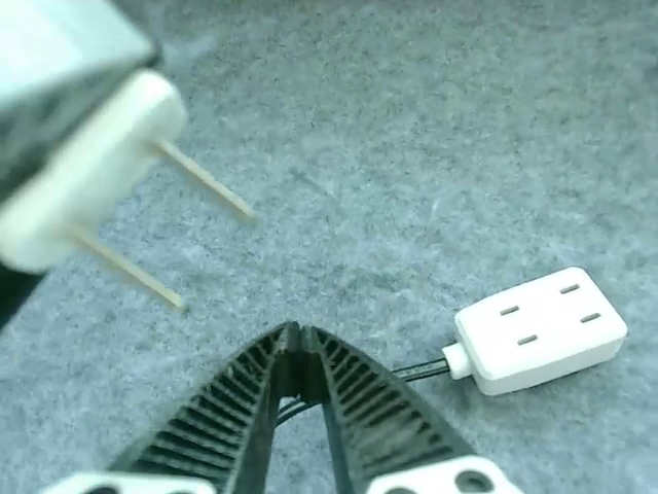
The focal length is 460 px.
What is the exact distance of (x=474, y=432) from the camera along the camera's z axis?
0.16 metres

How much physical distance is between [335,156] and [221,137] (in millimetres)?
72

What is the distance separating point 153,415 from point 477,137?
190 mm

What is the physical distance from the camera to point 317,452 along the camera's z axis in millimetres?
171

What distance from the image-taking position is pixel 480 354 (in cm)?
15.2

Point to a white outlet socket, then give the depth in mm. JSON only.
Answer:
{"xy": [540, 328], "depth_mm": 153}

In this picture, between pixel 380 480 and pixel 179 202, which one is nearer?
pixel 380 480

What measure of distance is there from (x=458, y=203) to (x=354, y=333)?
74 mm

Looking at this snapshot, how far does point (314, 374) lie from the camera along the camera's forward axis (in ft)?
0.37

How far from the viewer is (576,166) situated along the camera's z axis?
202mm

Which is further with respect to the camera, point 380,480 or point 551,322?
point 551,322

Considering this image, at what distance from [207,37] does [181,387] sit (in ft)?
0.77

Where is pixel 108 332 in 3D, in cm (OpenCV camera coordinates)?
(-11.1, 4.0, 21.9)

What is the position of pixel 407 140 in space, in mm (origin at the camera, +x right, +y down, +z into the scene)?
(32, -53, 231)

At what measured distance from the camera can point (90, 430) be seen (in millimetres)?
197

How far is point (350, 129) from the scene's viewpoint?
24.4 centimetres

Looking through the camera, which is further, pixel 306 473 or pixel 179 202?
pixel 179 202

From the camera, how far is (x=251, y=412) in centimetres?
9.4
